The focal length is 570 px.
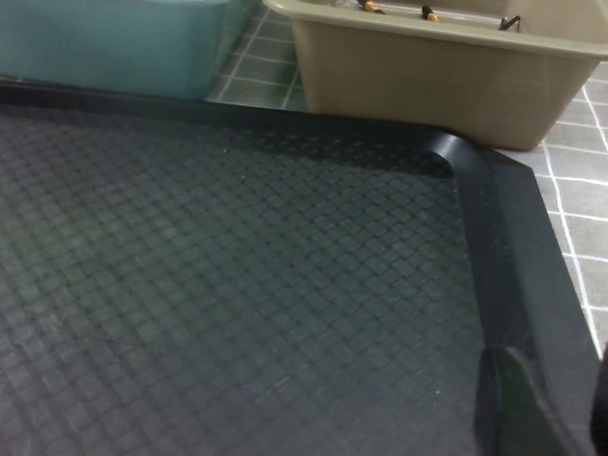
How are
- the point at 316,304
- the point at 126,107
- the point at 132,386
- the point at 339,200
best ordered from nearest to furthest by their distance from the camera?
the point at 132,386 → the point at 316,304 → the point at 339,200 → the point at 126,107

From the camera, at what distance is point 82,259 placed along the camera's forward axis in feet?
0.981

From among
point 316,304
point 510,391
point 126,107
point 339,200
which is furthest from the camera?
point 126,107

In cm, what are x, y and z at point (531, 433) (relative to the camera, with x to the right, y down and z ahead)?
(3.1, 2.9, 7.7)

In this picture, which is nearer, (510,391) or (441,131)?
(510,391)

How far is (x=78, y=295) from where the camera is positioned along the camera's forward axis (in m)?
0.282

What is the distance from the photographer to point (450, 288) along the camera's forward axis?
0.294 m

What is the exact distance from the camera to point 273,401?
9.58 inches

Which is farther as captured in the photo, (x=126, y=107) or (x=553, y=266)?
(x=126, y=107)

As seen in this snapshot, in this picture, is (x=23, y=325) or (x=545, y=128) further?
(x=545, y=128)

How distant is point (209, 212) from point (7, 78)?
0.215m

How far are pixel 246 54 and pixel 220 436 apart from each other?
33.8 cm

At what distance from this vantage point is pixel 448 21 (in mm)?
563

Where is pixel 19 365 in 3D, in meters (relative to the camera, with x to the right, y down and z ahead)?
(-0.119, 0.058, 0.253)

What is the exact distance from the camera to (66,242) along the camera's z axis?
0.307m

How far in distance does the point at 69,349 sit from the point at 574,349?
0.722ft

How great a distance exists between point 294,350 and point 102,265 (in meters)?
0.108

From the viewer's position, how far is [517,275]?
0.900ft

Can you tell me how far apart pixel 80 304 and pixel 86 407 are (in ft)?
0.184

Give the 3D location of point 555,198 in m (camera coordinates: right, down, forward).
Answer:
(0.164, -0.019, 0.363)

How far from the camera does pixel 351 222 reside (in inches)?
12.97

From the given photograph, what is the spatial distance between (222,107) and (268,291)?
6.26 inches

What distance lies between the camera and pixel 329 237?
319 millimetres
